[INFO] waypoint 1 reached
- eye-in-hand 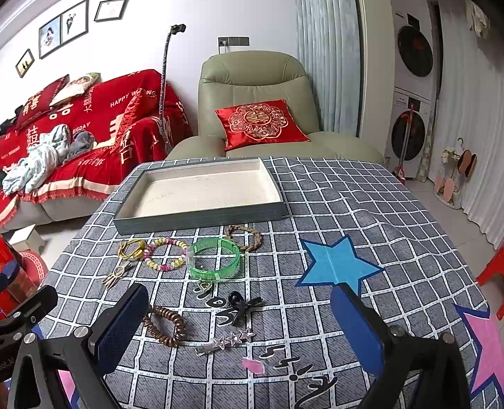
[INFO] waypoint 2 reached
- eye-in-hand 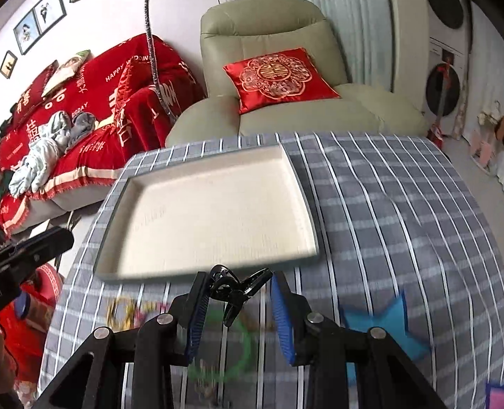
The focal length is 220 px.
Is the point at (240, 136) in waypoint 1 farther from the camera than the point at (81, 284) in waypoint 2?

Yes

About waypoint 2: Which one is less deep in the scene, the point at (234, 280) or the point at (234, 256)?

The point at (234, 280)

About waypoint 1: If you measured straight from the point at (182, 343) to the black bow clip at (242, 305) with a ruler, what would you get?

77 mm

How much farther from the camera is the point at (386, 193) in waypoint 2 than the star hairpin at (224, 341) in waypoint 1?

104 mm

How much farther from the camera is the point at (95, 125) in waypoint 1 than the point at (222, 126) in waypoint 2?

612 mm

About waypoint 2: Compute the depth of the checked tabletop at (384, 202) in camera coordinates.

274 mm

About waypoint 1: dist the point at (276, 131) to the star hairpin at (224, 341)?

982 mm

